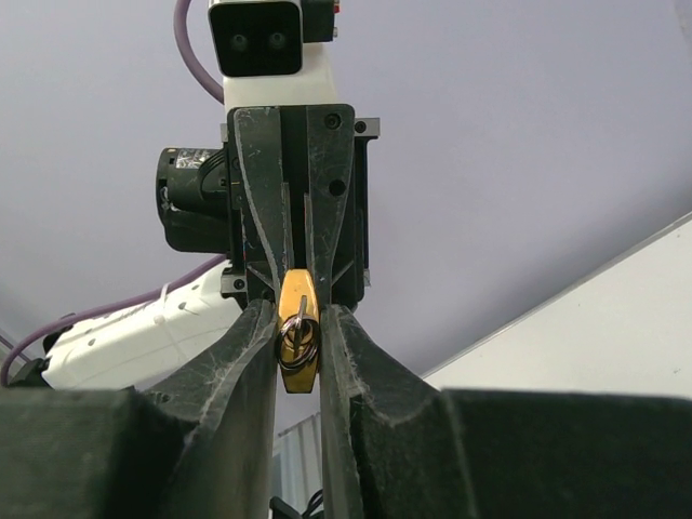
measured depth of the point at (491, 210) = 0.71m
the point at (537, 355) to the point at (397, 163) straight line = 0.33m
direct distance the point at (186, 174)–the point at (494, 190) = 0.51m
